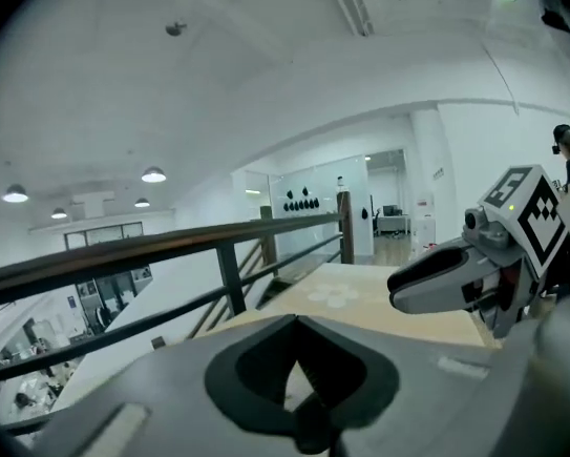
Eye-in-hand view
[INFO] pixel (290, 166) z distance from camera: 4.27 m.
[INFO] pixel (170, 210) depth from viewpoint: 5.26 m.
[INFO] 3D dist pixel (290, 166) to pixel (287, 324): 4.55 m.
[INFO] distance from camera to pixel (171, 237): 0.39 m.
